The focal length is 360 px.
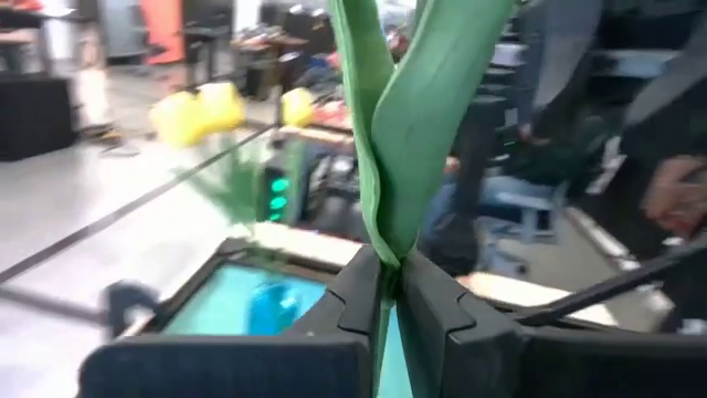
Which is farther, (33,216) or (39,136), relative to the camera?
(39,136)

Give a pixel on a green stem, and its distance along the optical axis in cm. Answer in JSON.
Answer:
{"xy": [387, 133], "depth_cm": 8.9}

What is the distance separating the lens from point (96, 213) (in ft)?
7.62

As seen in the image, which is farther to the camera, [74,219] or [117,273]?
[74,219]

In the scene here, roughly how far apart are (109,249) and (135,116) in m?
2.94

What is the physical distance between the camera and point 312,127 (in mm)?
1689

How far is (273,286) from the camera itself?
0.44 meters

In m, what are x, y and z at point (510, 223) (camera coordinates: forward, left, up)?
(2.084, -0.906, -0.127)

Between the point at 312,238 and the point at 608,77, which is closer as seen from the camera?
the point at 608,77

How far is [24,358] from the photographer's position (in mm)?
1319

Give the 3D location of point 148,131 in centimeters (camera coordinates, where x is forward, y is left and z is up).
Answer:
(393.3, 229.4, 78.6)

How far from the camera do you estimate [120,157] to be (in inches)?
125.69

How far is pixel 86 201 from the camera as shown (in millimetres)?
2441

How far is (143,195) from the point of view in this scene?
2663mm

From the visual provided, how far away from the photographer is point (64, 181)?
261.7cm

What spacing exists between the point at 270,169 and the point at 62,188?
162.1 cm

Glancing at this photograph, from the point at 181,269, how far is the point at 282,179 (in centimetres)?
75.1

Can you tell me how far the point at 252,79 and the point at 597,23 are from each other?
567.7 cm
